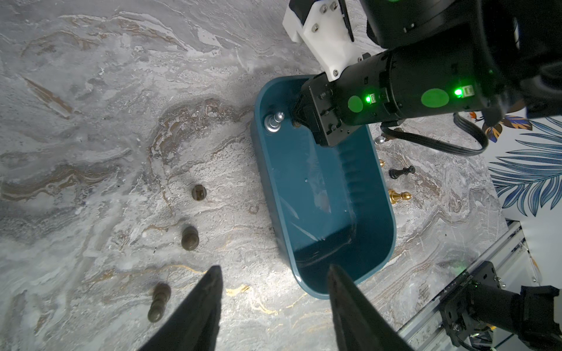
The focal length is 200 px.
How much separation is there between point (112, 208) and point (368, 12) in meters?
0.282

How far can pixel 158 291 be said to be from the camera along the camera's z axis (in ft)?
0.670

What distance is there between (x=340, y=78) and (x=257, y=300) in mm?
253

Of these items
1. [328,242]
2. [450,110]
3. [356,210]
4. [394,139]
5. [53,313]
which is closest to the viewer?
[450,110]

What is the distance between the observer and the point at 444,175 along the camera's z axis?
43.1cm

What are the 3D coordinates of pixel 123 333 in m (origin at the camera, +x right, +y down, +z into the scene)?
(-0.149, 0.153, 0.192)

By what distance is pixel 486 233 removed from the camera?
0.453m

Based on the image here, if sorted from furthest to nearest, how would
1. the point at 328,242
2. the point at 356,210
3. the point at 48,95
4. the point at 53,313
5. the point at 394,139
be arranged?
1. the point at 394,139
2. the point at 356,210
3. the point at 328,242
4. the point at 48,95
5. the point at 53,313

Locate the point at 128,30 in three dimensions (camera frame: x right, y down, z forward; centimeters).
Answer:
(-17.9, -15.3, 23.7)

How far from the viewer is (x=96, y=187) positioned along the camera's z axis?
20.1 centimetres

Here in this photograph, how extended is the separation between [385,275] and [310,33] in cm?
35.2

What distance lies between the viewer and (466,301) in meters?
0.372

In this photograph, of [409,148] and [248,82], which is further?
[409,148]

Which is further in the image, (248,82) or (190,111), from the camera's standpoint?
(248,82)

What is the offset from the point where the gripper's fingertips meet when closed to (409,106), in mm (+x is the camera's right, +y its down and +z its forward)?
(102, -93, 55)

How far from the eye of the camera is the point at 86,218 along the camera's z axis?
19.4 centimetres

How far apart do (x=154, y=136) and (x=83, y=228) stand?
0.354 ft

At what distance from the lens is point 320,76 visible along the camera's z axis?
0.609ft

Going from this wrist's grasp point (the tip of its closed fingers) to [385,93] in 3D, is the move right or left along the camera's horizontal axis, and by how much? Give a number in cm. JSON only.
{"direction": "right", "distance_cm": 8.6}

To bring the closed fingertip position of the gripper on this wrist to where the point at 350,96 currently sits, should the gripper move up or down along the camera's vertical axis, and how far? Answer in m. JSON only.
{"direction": "up", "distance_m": 0.109}

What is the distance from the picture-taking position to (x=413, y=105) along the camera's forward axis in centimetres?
14.8

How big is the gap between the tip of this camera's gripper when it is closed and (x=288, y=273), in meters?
0.189

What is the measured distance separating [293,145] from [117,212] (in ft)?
0.731

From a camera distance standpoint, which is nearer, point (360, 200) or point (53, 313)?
point (53, 313)

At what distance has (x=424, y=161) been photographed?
0.412 m

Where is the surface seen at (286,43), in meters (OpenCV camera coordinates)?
(0.016, -0.189, 0.324)

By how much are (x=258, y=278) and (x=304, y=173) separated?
0.480ft
